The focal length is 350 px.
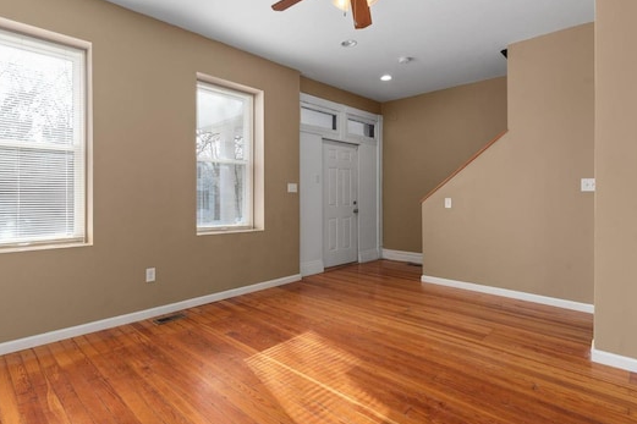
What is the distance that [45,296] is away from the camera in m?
2.70

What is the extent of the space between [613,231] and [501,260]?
1.78 meters

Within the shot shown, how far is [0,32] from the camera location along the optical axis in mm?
2519

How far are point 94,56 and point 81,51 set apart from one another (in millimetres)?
159

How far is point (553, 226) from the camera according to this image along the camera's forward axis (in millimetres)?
3797

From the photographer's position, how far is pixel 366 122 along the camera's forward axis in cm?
614

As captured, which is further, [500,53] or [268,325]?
[500,53]

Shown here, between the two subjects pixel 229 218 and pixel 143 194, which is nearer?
pixel 143 194

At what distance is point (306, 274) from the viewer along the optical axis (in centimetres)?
508

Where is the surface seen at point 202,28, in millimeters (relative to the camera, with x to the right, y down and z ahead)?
(-1202, -1893, 3474)

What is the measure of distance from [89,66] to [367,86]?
379 centimetres

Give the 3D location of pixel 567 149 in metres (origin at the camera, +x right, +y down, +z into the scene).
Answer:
(2.58, -0.65, 3.67)

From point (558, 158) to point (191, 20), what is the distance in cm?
401

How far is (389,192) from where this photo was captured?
20.8 feet

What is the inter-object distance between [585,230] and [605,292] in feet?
4.70

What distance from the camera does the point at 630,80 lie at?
229 cm

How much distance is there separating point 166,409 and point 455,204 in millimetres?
3789

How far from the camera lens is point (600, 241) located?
2.45 m

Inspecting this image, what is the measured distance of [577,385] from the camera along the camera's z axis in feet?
7.27

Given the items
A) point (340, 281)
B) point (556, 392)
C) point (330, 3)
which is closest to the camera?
point (556, 392)

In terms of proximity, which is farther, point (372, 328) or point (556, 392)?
point (372, 328)

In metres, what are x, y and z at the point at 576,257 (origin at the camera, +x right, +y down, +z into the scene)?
(2.64, 0.46, 3.68)

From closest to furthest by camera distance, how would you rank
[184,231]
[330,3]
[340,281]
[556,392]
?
[556,392] → [330,3] → [184,231] → [340,281]
